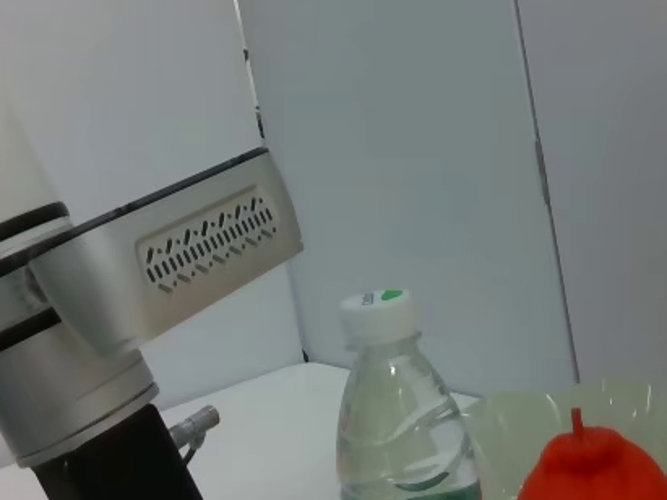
what depth is the spot at pixel 239,369 at
Measure in cm.
Answer: The spot at pixel 239,369 sits about 102.2 cm away.
What's the camera depth reading for the spot at pixel 247,341? Measure in cm.
Answer: That's 102.5 cm.
Estimate the distance from the camera to the spot at pixel 284,408. Measure in cm.
Answer: Close to 90.6 cm.
Which is farther from the spot the photo was taken from, the spot at pixel 318,18 or the spot at pixel 240,294?
Answer: The spot at pixel 240,294, it's more distant.
